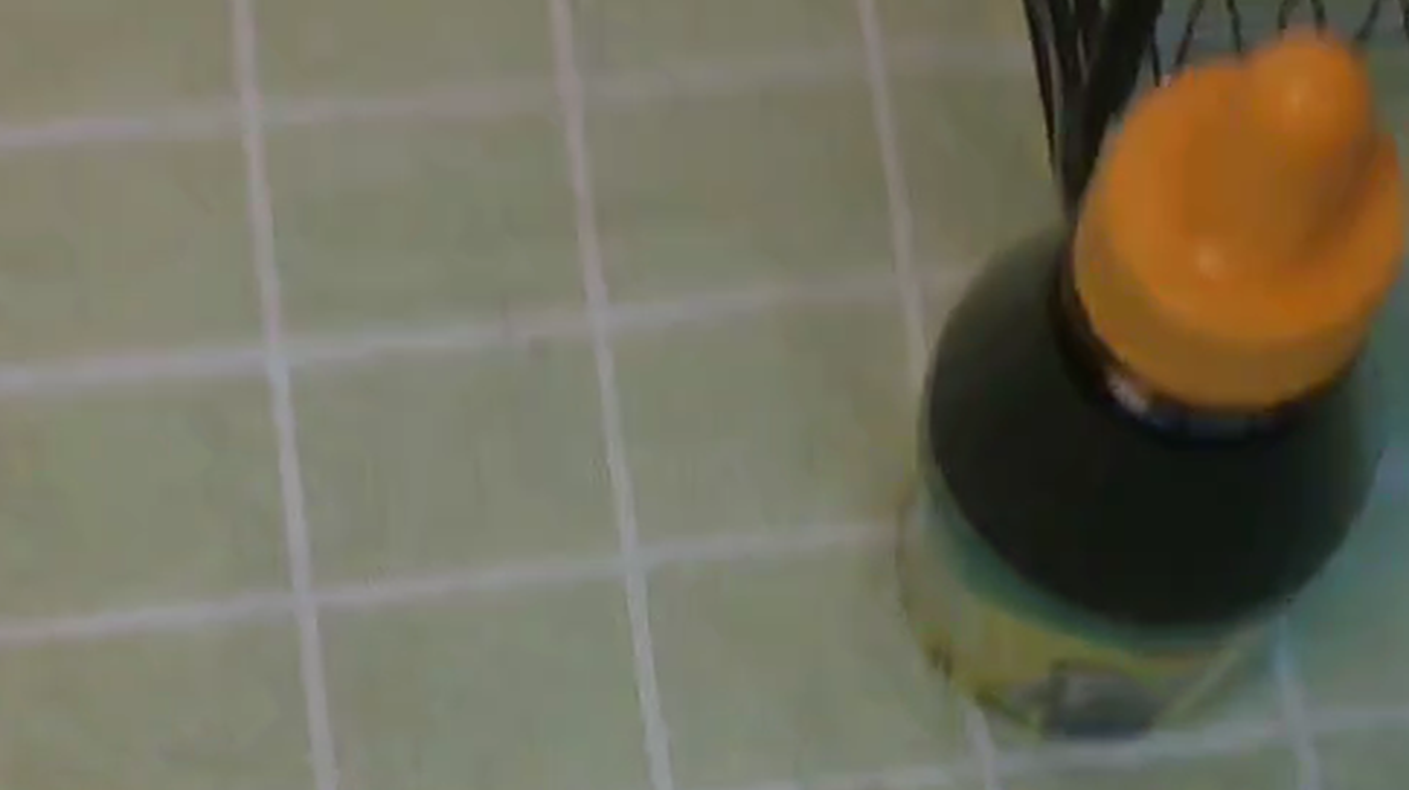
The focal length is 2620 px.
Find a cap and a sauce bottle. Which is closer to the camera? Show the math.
Cap: at (1244, 207), depth ≈ 24.2 cm
Sauce bottle: at (1140, 431), depth ≈ 27.6 cm
Compare the depths: 24.2 < 27.6
Closer: cap
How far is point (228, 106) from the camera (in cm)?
40.1
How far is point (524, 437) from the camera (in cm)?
39.3
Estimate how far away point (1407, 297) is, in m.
0.412
